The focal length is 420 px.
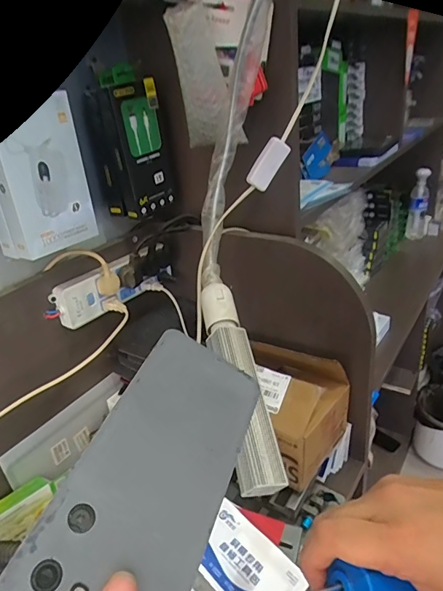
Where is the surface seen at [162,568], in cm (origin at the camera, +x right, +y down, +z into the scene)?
(-2.6, 12.3, 19.0)

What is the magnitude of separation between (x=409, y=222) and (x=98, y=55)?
1251 millimetres

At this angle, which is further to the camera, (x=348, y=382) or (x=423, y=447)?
(x=423, y=447)

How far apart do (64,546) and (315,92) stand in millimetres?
829

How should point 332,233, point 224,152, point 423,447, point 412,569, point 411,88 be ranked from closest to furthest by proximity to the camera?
point 412,569 < point 224,152 < point 332,233 < point 411,88 < point 423,447

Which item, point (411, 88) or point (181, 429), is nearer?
point (181, 429)

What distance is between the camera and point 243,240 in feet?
2.187

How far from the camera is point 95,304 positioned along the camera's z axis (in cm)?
66.8

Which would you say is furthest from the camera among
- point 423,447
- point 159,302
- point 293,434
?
point 423,447

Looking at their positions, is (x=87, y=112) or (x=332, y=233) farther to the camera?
(x=332, y=233)

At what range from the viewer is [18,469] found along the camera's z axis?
2.113ft

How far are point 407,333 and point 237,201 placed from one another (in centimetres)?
115.3

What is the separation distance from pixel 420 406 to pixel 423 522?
146.6 centimetres

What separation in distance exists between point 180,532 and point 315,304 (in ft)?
1.614

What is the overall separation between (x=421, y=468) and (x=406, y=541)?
1.598 meters

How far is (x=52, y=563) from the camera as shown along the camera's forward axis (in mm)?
173

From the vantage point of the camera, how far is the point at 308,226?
100.5 centimetres

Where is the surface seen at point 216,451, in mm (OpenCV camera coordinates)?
(-3, 87, 235)

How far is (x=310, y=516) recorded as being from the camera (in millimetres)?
639

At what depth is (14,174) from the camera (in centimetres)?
49.7

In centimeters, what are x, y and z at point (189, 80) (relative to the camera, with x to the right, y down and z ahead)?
(-3.9, -25.5, 50.2)

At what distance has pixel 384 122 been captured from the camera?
990 mm

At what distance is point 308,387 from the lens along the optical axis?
60.6cm
